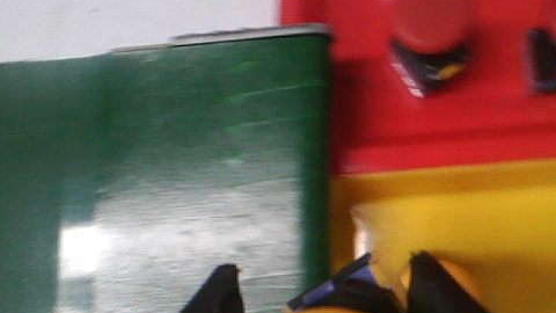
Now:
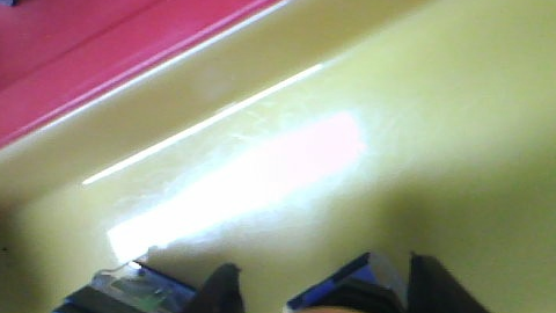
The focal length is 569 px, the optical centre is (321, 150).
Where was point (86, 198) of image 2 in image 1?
[418, 214]
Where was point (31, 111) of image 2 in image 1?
[450, 164]
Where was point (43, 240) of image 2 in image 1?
[382, 227]
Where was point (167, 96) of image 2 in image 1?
[511, 182]
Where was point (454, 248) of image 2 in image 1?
out of view
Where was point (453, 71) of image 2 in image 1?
out of view
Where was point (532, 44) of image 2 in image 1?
out of view
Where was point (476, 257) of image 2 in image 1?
out of view
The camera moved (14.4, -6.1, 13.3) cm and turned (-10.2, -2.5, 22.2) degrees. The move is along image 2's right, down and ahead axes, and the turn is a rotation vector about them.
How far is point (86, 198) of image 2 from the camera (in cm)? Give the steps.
Same point in image 1: (418, 214)
Lens distortion: small
With the camera's turn undone = (418, 214) rotated by (10.2, 2.5, -22.2) degrees = (441, 68)
Disparity in x = 441 − 86 = 355 px
Pixels from centre = 441 − 321 = 120 px
Depth = (focal length × move right − pixels from centre × move ahead) / disparity = (569 × 14.4 − 120 × 13.3) / 355 = (8193.6 − 1596) / 355 = 6597.6 / 355 = 18.6 cm
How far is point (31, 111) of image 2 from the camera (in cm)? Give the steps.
Same point in image 1: (450, 164)
Lens distortion: small
With the camera's turn undone = (450, 164) rotated by (10.2, 2.5, -22.2) degrees = (454, 8)
Disparity in x = 454 − 31 = 423 px
Pixels from centre = 454 − 321 = 133 px
Depth = (focal length × move right − pixels from centre × move ahead) / disparity = (569 × 14.4 − 133 × 13.3) / 423 = (8193.6 − 1768.9) / 423 = 6424.7 / 423 = 15.2 cm
